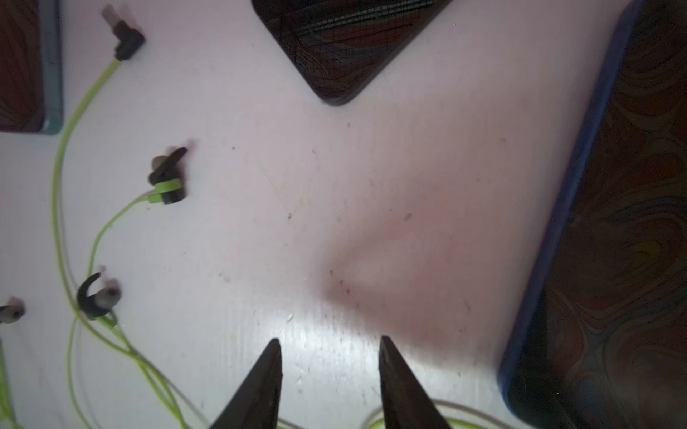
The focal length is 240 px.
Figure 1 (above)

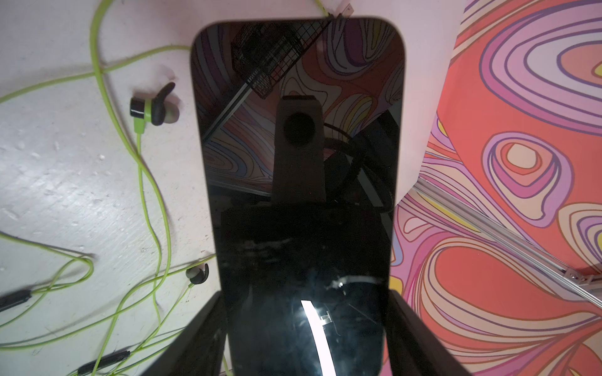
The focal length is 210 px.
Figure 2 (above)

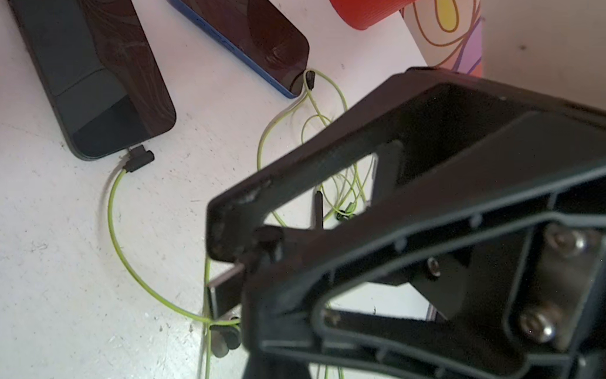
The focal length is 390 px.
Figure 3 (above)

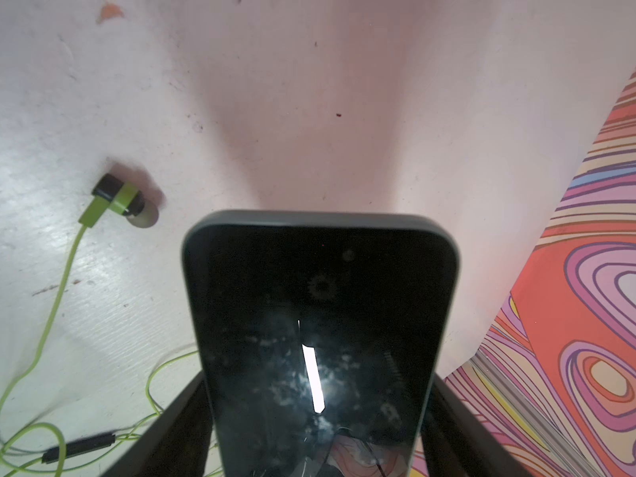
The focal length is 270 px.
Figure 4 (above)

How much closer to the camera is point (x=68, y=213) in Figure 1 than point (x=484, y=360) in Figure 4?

58.5 centimetres

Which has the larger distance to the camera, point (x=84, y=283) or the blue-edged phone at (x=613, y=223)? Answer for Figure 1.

point (x=84, y=283)

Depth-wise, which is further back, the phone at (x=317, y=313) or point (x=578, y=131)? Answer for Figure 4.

point (x=578, y=131)

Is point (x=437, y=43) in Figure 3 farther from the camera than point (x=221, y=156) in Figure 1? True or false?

true

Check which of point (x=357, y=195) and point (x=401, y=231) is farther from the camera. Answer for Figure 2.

point (x=401, y=231)

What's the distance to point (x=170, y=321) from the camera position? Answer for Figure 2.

24.5 centimetres

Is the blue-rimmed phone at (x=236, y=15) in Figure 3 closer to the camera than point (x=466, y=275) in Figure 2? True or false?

true

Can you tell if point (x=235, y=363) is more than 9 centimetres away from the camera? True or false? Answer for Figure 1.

true

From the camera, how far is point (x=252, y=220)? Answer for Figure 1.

12.9 centimetres

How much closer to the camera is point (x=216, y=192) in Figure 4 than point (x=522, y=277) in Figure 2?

43.0 centimetres

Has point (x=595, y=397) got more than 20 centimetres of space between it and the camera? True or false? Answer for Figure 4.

true

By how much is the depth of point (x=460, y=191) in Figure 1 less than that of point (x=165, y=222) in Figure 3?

14.9 centimetres

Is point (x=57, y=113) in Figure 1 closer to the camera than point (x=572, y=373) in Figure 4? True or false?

true

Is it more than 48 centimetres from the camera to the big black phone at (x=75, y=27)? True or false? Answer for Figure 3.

false

